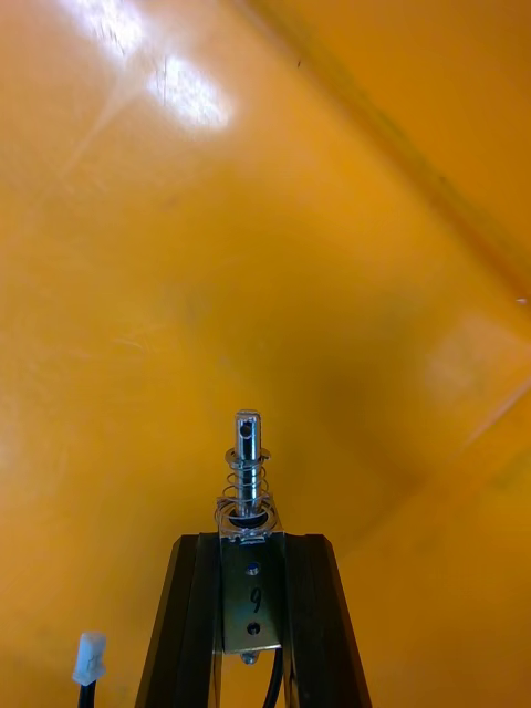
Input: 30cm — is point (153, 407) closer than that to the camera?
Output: Yep
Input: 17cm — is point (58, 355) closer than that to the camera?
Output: Yep
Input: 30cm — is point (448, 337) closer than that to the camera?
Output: Yep
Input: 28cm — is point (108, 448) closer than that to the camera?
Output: Yep
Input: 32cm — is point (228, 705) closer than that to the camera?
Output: Yep
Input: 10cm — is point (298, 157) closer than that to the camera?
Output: Nope
